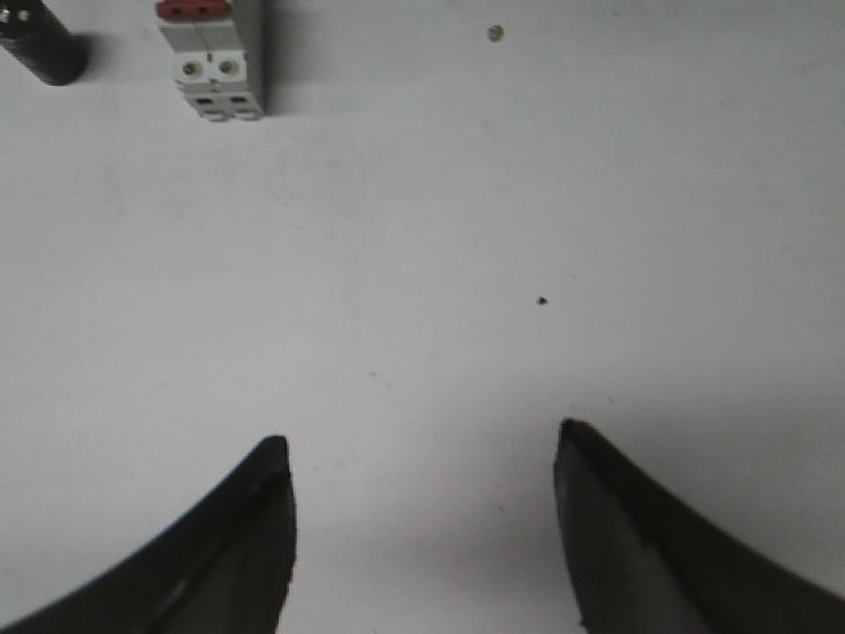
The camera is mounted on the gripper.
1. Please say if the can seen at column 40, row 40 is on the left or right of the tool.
Left
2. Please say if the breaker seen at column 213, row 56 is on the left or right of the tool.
Left
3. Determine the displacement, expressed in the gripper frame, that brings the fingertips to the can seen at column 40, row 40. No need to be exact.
Left by 20 centimeters, then up by 8 centimeters, then forward by 26 centimeters
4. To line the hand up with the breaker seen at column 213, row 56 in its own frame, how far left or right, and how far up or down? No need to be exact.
Left by 11 centimeters, then up by 7 centimeters
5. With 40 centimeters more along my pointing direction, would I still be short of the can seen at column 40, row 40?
No
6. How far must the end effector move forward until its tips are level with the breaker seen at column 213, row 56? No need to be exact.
Approximately 25 centimeters
